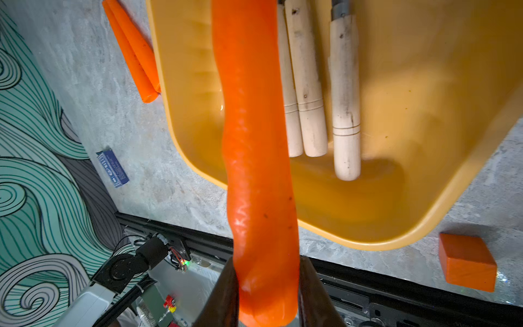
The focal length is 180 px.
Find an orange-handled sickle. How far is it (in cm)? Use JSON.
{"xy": [242, 32], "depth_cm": 6.2}
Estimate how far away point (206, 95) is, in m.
0.224
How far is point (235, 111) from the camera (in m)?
0.066
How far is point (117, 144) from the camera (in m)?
0.454
